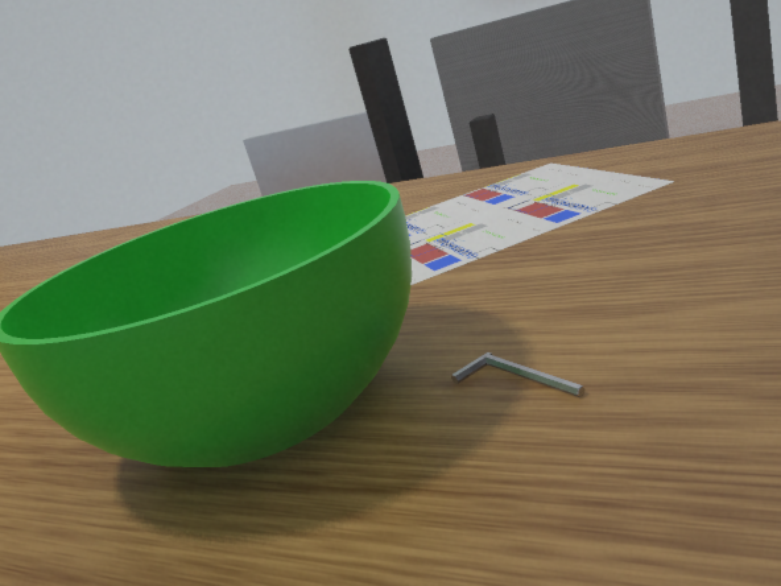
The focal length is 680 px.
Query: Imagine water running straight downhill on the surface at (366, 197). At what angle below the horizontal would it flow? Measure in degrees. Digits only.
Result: 89
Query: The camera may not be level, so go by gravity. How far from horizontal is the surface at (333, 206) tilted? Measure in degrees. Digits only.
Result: 87
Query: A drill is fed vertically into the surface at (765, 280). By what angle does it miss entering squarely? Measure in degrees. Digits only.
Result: 0
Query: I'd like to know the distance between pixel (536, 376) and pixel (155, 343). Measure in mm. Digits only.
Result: 187
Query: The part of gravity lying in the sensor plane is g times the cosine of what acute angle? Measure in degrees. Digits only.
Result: 20
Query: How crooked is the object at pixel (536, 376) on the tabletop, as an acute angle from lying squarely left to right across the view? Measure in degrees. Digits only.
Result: 56
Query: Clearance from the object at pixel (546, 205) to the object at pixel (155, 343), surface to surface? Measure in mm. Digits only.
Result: 60
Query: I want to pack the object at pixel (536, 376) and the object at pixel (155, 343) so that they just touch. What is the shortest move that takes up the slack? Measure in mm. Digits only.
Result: 36
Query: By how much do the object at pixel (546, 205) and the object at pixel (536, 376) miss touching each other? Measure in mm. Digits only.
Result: 161
